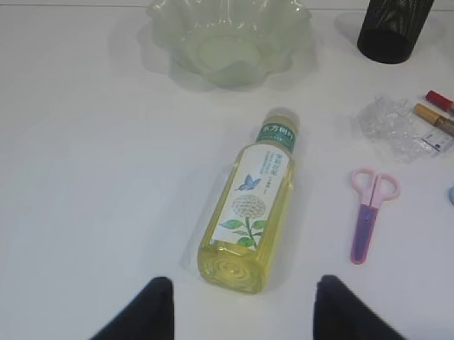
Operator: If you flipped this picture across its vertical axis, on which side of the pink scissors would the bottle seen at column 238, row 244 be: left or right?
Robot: Right.
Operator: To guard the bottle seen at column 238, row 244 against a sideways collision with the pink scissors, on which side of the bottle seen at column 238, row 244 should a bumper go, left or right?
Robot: Right.
